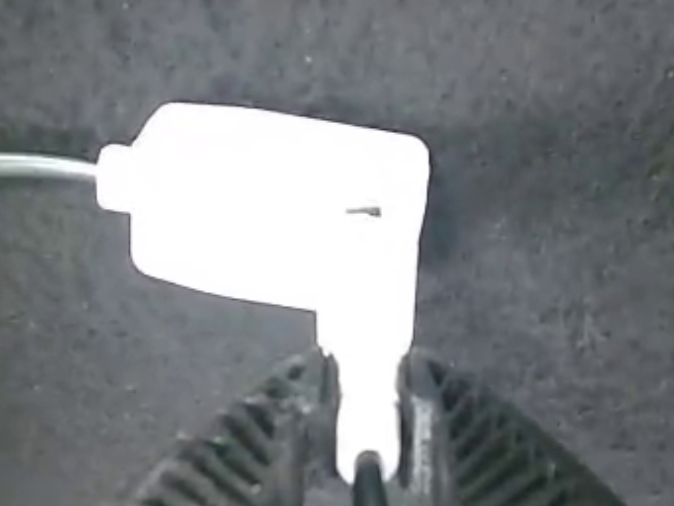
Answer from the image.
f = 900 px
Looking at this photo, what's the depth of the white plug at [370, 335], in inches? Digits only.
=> 5.6
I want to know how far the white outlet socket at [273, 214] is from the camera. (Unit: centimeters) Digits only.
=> 14.9
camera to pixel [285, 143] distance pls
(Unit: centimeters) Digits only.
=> 14.9
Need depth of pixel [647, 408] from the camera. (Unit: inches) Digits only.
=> 7.0
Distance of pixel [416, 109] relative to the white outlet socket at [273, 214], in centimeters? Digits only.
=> 3.0
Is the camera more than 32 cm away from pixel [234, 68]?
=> Nope
